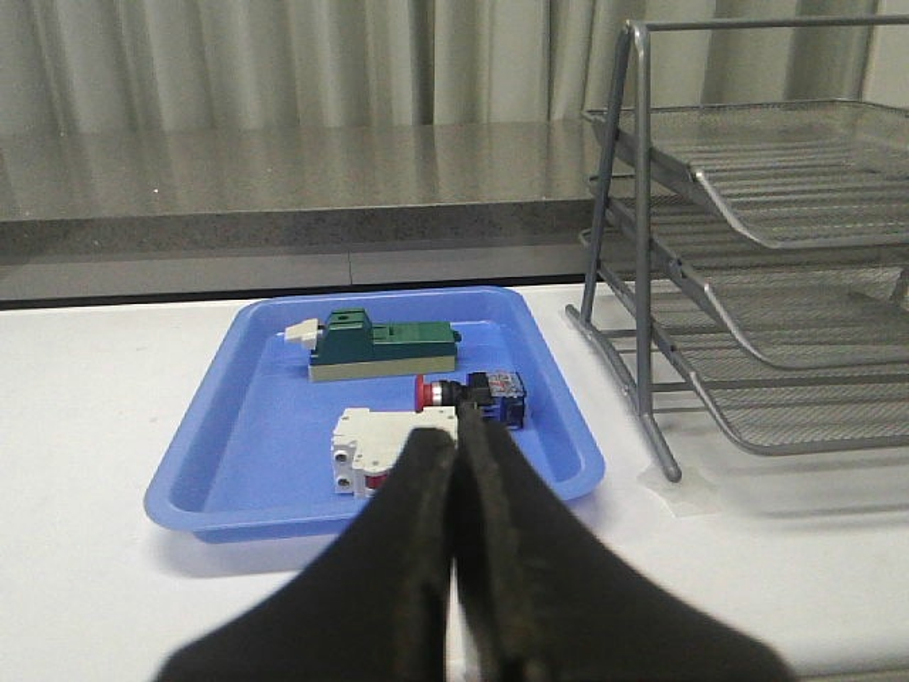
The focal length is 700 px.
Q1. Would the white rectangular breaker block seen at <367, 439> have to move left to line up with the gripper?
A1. nope

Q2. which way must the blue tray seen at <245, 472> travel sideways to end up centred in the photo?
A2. right

